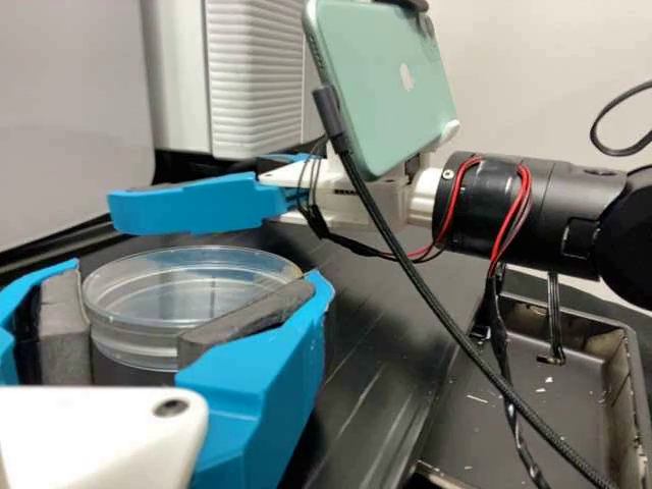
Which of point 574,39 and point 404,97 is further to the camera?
point 574,39

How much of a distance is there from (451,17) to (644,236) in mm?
519

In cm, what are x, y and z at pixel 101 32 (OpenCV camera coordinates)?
(-15.9, -15.0, 33.2)

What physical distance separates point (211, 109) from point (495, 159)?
0.271 meters

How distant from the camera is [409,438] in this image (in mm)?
170

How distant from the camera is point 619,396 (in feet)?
1.270

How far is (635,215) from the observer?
0.593 ft

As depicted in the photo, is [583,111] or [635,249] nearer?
[635,249]

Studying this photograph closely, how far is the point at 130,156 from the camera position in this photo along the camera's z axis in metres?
0.381

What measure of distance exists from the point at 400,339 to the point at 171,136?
0.995ft

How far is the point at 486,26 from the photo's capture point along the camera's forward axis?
1.927 feet

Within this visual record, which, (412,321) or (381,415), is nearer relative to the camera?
(381,415)

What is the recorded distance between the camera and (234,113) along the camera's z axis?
40.4 cm

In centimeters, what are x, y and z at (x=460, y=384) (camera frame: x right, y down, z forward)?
(12.7, 13.2, 42.2)

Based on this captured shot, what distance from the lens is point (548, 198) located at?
0.202 metres

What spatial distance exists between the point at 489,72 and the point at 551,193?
1.513 feet

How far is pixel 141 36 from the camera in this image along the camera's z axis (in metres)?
0.367
